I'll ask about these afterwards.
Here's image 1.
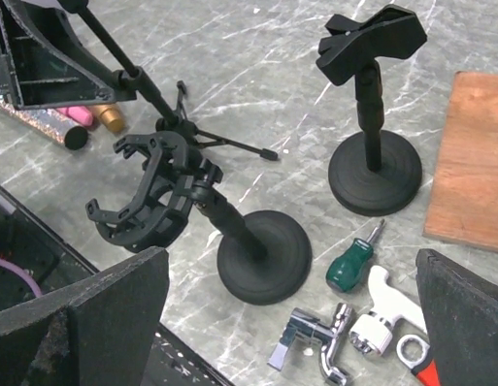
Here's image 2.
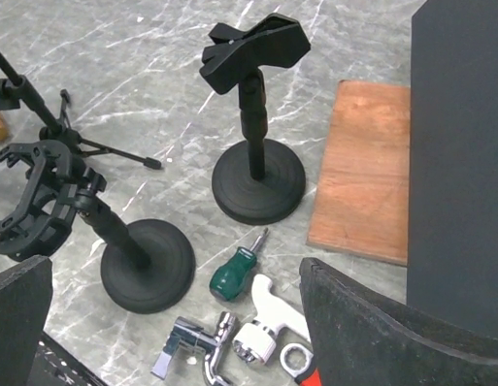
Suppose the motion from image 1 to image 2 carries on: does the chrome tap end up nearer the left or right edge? left
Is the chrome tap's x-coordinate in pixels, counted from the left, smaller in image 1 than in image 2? no
